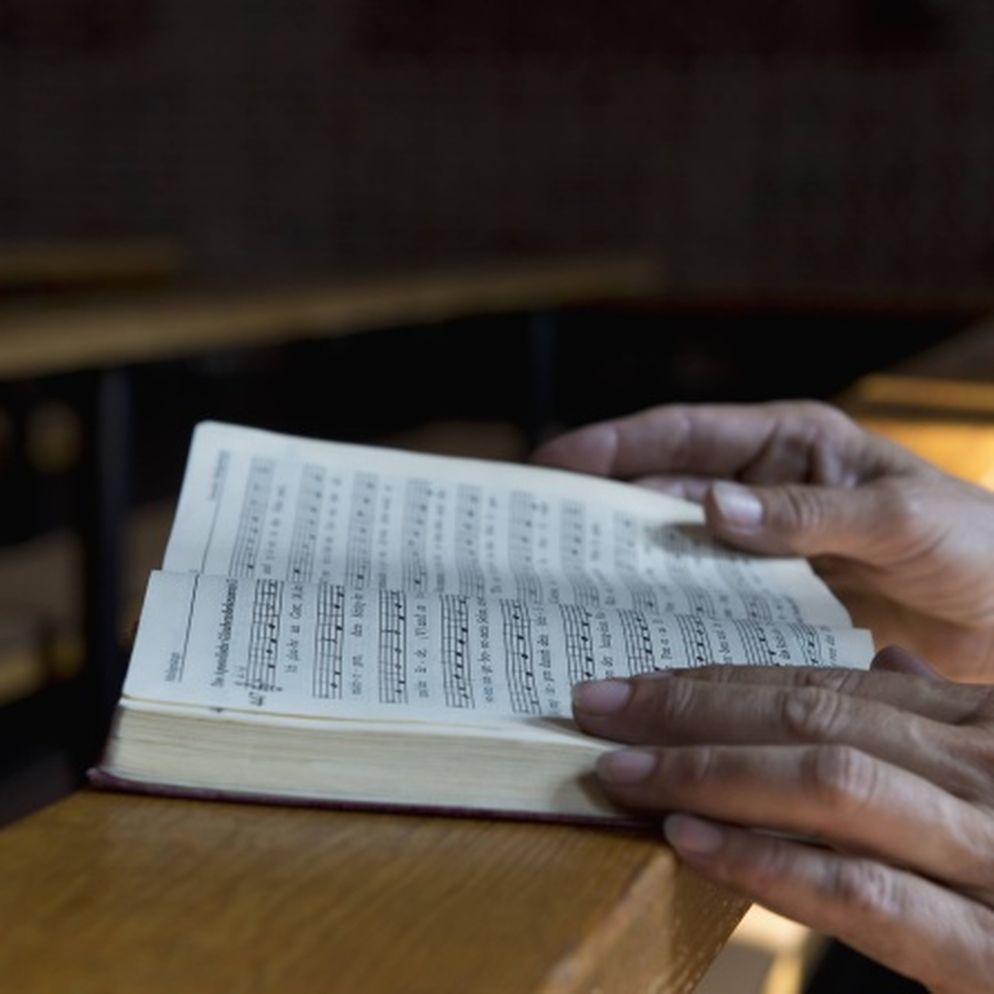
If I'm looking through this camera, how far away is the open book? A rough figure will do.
I'd say 56 cm.
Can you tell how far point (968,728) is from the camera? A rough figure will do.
52 cm from the camera.
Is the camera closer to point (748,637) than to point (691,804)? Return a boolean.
false
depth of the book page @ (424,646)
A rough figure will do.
About 56 cm.
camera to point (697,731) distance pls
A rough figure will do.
Around 52 cm.
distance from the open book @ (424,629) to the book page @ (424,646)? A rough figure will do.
Estimated: 1 cm.
